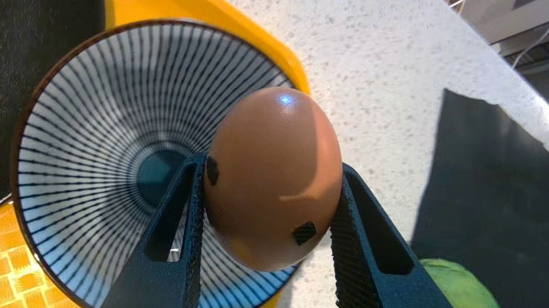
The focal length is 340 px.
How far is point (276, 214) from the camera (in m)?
0.092
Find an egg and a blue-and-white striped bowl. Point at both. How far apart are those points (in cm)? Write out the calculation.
Egg: at (273, 161), depth ≈ 9.0 cm
Blue-and-white striped bowl: at (137, 95), depth ≈ 14.2 cm
Difference across the image ≈ 6.1 cm
Depth difference = 14.2 - 9.0 = 5.2 cm
Total distance = √(difference across the image² + depth difference²) = √(6.1² + 5.2²) = 8.0 cm
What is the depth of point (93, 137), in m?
0.137
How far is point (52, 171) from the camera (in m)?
0.119
